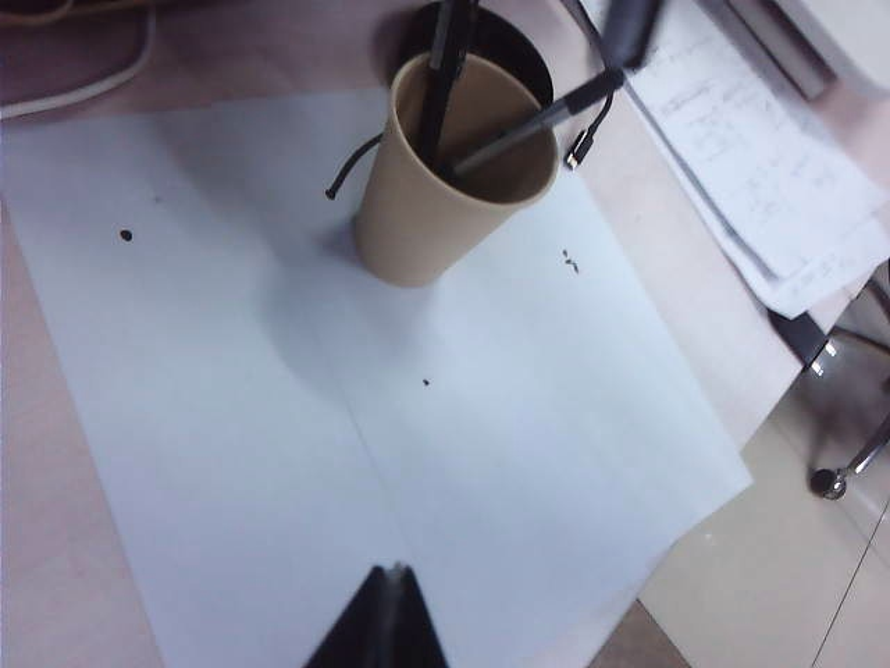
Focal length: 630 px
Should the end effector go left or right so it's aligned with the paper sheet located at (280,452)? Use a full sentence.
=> To bring the tool in line with the paper sheet located at (280,452), nudge it left.
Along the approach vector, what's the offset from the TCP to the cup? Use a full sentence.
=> For the fingertips to be even with the cup, the arm must advance 0.19 metres.
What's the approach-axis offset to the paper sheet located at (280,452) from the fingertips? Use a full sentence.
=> Along the tool axis, the paper sheet located at (280,452) sits beyond the tool tip by 0.14 metres.
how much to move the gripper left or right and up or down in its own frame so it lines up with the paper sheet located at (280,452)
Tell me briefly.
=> It's 0.07 metres left and 0.09 metres down.
